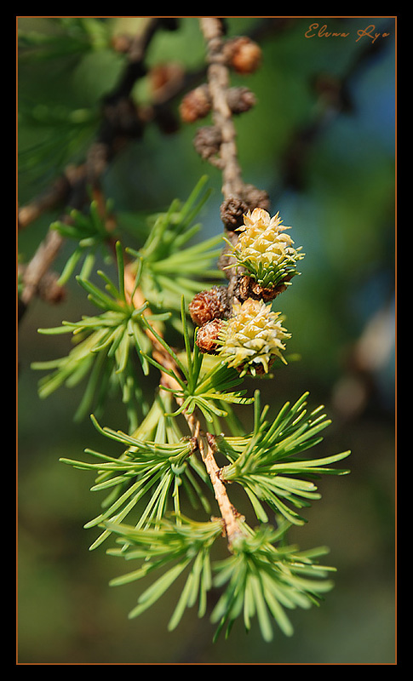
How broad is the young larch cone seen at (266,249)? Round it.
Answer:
1 cm
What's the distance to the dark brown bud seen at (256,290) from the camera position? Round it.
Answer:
Its depth is about 13 cm.
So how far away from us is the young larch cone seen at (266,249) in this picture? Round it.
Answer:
About 13 cm from the camera.
